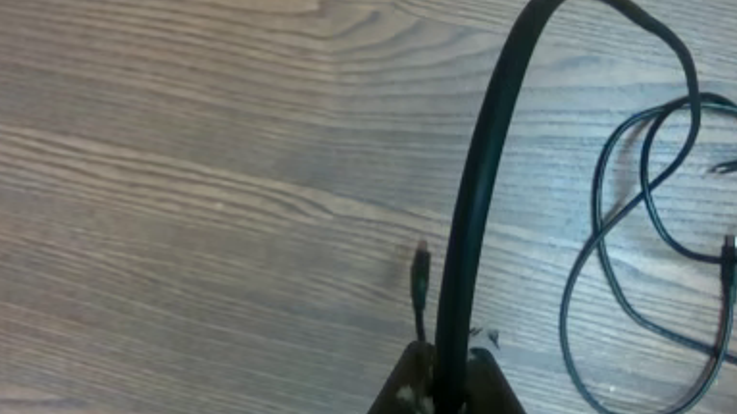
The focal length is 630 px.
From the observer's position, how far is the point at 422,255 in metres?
0.397

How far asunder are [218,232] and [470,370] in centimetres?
35.3

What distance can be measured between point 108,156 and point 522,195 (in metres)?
0.270

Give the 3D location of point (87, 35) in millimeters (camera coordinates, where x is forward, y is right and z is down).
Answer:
(436, -185, -115)

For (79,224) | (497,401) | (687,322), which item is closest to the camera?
(497,401)

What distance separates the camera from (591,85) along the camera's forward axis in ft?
1.249

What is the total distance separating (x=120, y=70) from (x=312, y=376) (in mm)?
236

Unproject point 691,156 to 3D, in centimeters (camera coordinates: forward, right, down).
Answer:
(37.0, 20.4, -3.1)

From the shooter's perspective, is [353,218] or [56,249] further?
[56,249]

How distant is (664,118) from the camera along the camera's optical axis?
37.3cm

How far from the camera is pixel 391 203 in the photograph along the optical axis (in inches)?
15.80

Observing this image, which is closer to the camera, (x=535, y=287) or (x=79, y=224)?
(x=535, y=287)

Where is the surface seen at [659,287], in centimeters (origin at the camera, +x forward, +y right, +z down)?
(37.3, 18.1, 5.1)

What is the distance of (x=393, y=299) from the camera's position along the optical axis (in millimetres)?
401

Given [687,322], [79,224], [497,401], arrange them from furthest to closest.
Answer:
[79,224] > [687,322] > [497,401]

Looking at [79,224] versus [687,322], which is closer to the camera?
[687,322]

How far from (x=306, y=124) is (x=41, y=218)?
0.184 meters

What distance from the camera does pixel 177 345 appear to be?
1.388 ft

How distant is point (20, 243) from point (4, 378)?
85 millimetres

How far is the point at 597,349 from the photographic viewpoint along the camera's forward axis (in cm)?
38.0

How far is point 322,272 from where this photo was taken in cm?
40.8

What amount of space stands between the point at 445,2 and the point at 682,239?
0.703 feet

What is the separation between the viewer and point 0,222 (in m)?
0.444
